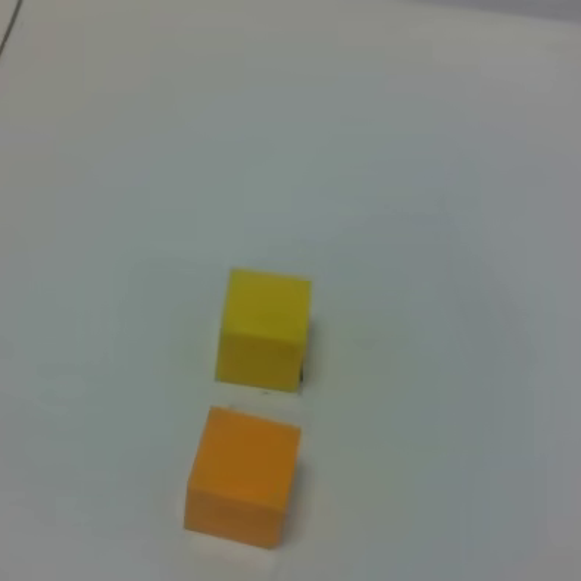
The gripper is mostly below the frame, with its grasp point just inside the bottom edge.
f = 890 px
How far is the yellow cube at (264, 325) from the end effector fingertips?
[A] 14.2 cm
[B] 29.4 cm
B

